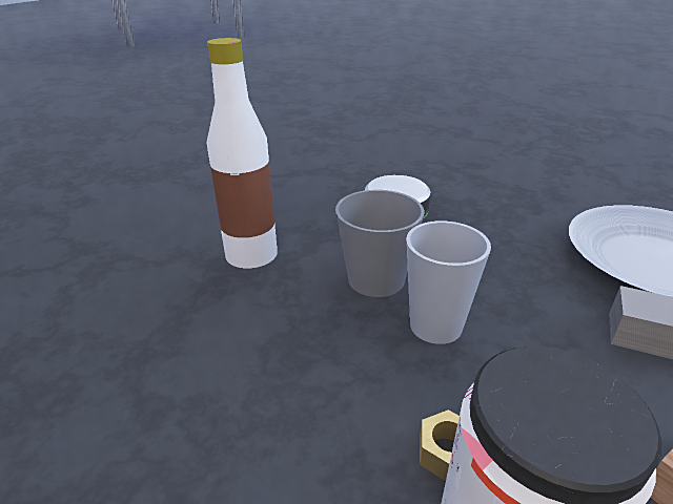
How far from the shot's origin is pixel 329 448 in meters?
0.35

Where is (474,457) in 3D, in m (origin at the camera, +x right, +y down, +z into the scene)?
(0.065, 0.096, 0.223)

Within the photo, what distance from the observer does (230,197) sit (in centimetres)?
48.7

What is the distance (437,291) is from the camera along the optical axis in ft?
1.29

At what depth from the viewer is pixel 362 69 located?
4.297 feet

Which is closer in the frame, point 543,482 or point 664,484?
point 543,482

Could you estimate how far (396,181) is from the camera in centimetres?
63.9

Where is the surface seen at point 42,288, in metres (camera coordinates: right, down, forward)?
(-0.312, 0.038, 0.508)

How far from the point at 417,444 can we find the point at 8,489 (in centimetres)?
28.2

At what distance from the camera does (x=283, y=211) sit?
64.4cm

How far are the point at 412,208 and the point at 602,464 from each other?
31.8cm

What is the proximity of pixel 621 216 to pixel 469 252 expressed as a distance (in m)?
0.29

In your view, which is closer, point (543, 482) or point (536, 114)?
point (543, 482)

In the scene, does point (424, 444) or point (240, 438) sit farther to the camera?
point (240, 438)

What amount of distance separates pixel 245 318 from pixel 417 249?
178mm

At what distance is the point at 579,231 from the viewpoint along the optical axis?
56.0 cm

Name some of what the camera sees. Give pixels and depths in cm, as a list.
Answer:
- bottle (239, 163): 46.6 cm
- jar (552, 434): 21.1 cm
- cup (376, 249): 44.7 cm

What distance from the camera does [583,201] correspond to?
2.171 feet
